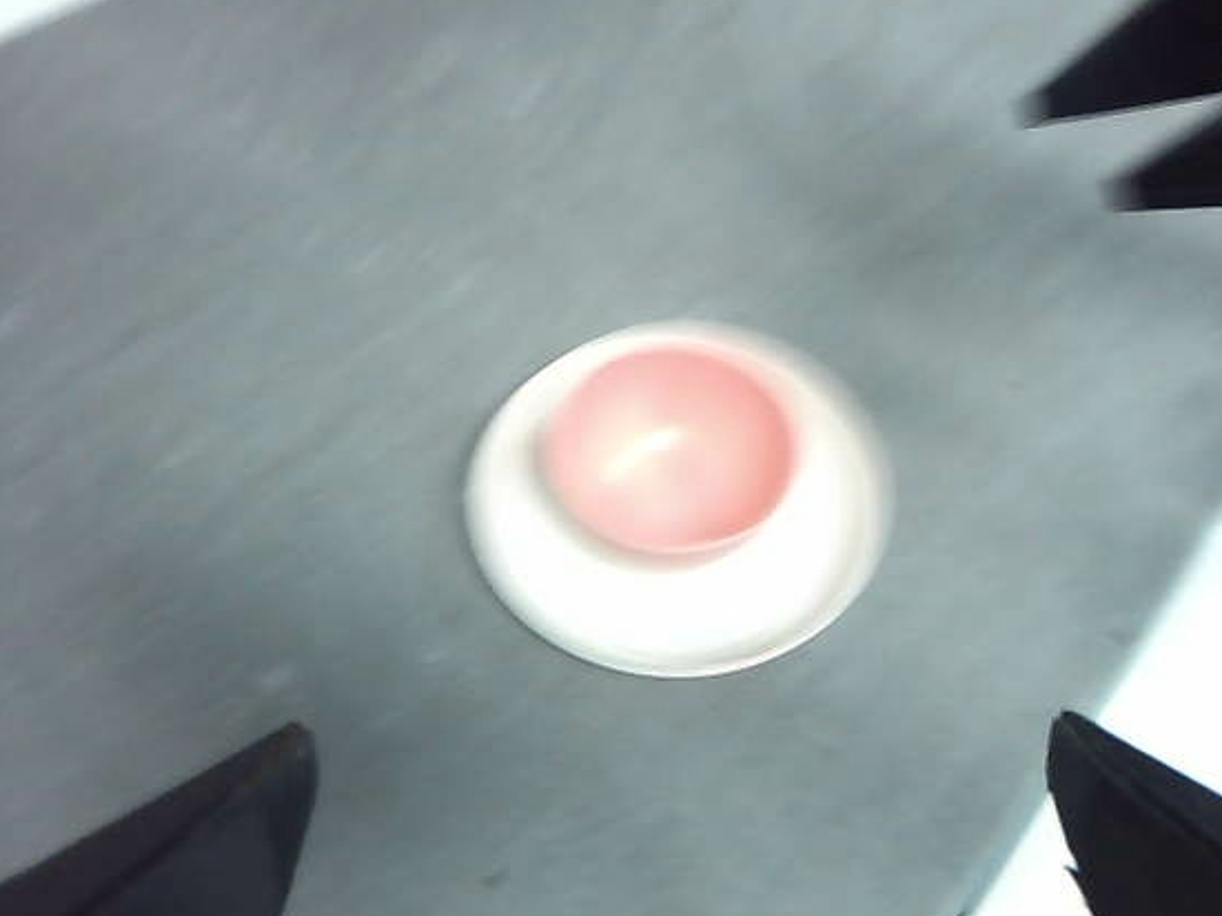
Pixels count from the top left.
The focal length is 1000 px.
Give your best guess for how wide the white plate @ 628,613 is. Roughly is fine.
about 9 in
